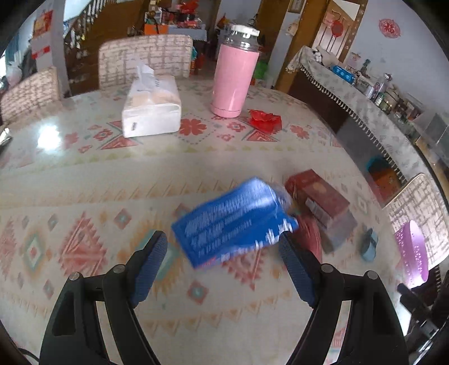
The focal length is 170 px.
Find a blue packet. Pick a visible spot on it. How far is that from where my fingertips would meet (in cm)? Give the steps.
Where the fingertips would meet: at (223, 231), depth: about 13.1 cm
Blue packet: at (248, 218), depth: about 15.3 cm
Forward = object depth - fingertip depth = 15.3 - 13.1 = 2.2 cm
Right of the fingertips: about 2.3 cm
Down from the fingertips: about -0.6 cm
Distance = sqrt(forward^2 + right^2 + down^2) = sqrt(2.2^2 + 2.3^2 + (-0.6)^2) = 3.2 cm
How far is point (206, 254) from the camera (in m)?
0.14
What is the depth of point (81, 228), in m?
0.15
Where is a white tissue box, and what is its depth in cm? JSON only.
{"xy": [153, 112], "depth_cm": 22.3}
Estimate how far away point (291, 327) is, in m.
0.13
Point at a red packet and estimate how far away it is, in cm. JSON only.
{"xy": [267, 123], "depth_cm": 31.8}
